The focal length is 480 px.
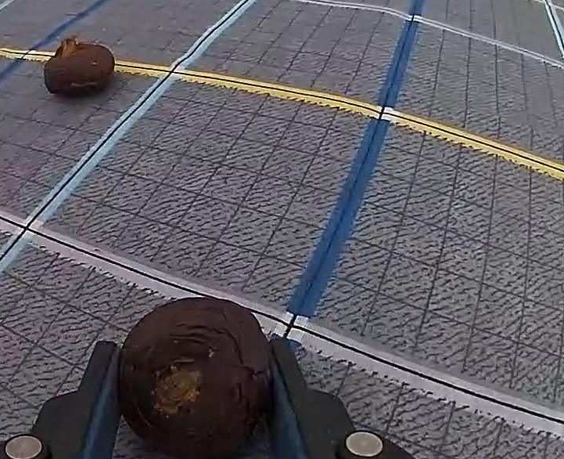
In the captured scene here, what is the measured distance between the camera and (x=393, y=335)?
13.7 cm

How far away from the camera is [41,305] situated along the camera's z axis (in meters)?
0.140

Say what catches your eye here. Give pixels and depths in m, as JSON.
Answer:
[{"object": "checked cloth", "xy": [468, 201], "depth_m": 0.172}, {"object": "dark brown fruit", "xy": [193, 377], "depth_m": 0.098}]

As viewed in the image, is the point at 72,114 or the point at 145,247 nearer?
the point at 145,247

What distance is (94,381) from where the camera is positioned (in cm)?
9.3

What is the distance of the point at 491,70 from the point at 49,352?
0.803 ft

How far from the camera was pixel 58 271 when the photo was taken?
0.149 metres

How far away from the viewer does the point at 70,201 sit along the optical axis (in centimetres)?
17.0

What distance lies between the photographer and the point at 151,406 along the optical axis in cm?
9.8

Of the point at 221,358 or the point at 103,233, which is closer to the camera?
the point at 221,358

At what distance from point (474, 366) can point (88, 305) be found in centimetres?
12.0

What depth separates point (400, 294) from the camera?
14.6cm

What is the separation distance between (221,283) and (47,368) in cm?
6.0

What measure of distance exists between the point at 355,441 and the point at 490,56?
0.236 metres

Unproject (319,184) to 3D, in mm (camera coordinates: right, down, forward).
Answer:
(14, -16, 176)

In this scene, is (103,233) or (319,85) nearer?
(103,233)

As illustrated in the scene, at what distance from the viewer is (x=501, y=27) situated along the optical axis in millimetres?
270

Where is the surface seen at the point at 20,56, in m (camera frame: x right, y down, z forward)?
(-0.155, -0.107, 0.248)
